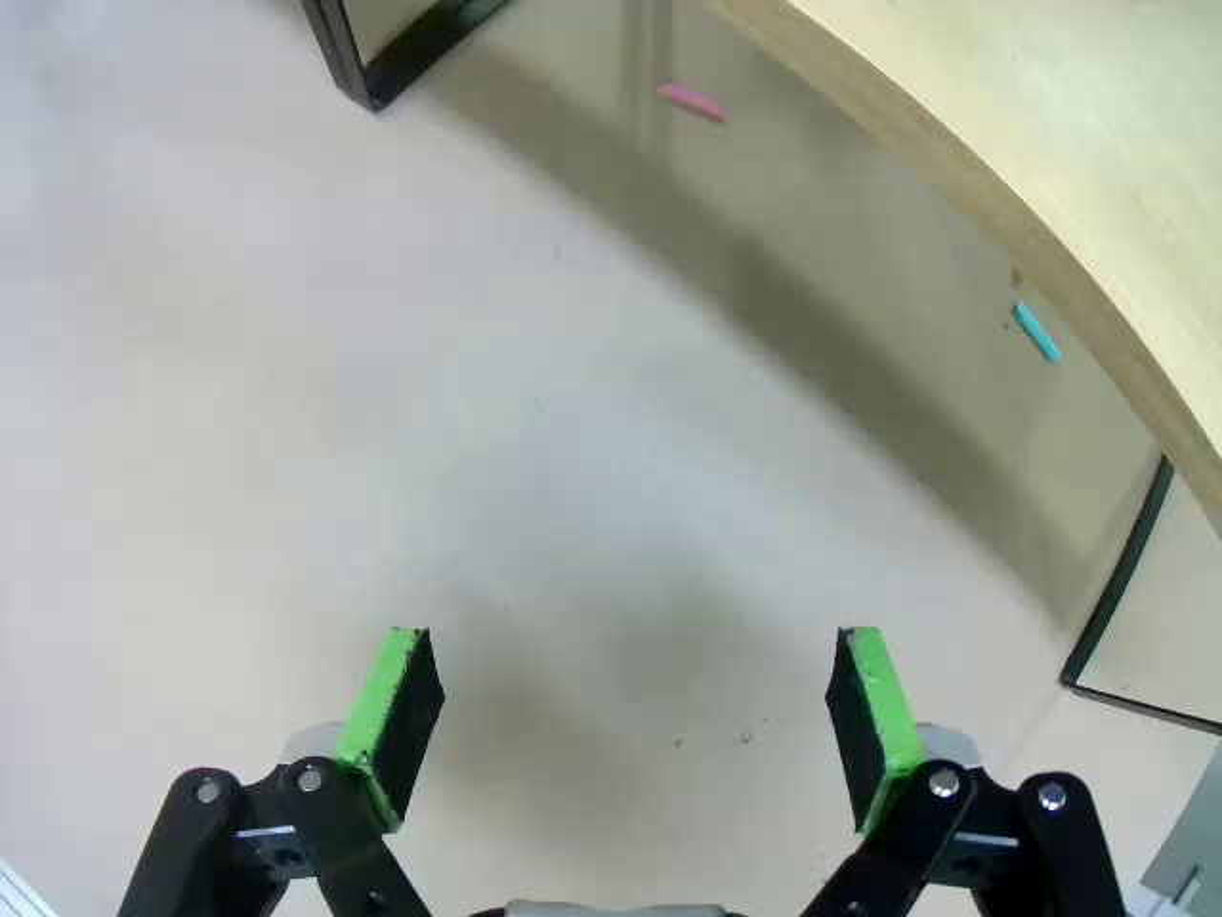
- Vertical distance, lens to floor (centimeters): 24.4
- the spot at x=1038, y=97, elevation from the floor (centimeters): 16.1
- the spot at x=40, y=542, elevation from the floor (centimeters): 0.0
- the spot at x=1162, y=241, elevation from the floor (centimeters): 16.1
